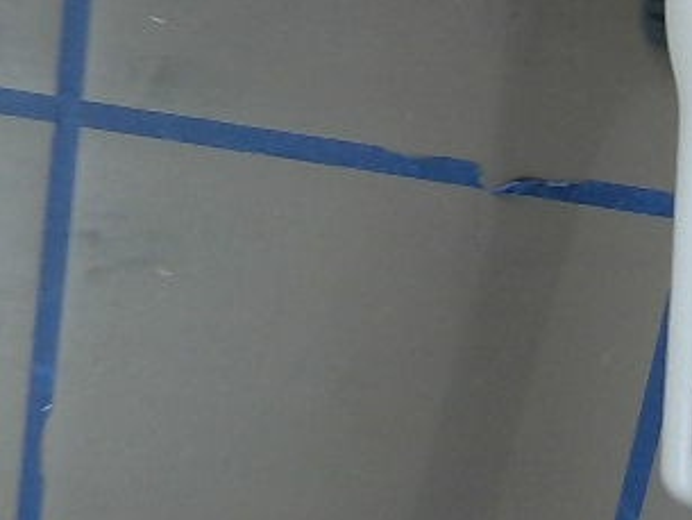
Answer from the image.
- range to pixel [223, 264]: 0.408 metres.
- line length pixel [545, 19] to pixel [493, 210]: 0.073 metres.
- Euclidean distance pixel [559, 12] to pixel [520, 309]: 0.114 metres.
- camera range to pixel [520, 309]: 0.404 metres.
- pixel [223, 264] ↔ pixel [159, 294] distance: 0.028 metres.
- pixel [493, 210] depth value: 0.393 metres.
